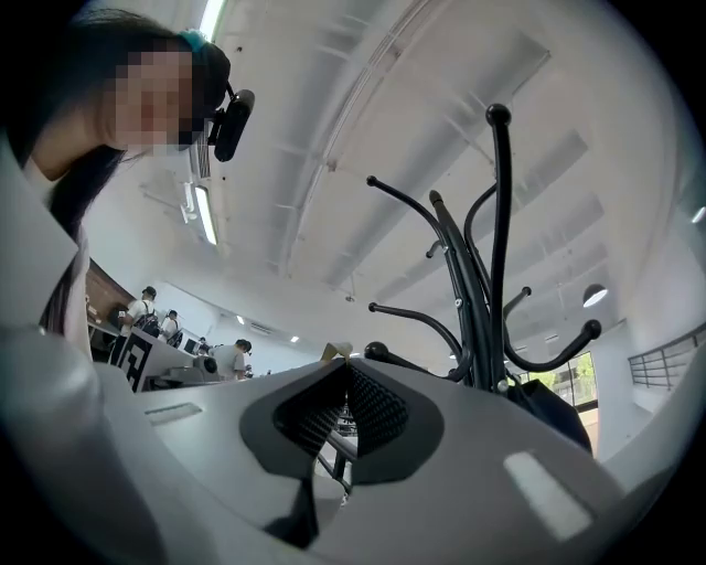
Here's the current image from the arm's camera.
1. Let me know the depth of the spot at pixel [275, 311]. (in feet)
11.6 feet
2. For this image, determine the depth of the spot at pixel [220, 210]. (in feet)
8.2 feet
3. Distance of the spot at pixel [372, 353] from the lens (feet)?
0.5 feet
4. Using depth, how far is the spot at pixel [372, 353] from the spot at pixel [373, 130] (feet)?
7.3 feet
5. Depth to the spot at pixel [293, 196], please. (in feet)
7.4 feet
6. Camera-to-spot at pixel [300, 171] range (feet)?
6.4 feet
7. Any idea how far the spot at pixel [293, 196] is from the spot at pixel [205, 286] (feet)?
9.8 feet
